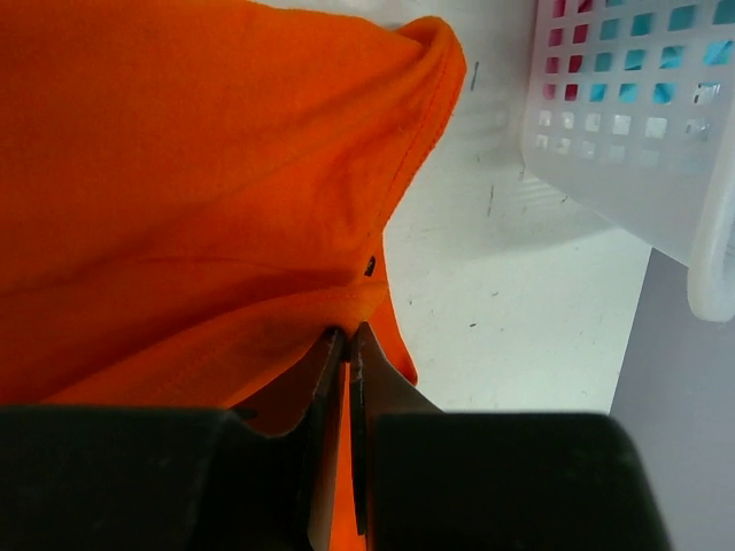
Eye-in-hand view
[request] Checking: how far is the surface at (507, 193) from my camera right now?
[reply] Roughly 22.9 cm from the viewpoint.
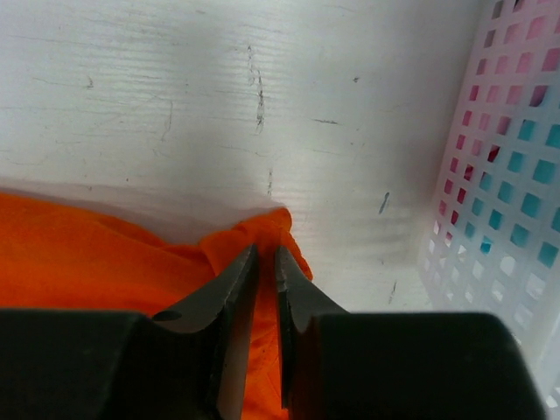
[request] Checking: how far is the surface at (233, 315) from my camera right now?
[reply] Roughly 7.7 cm from the viewpoint.
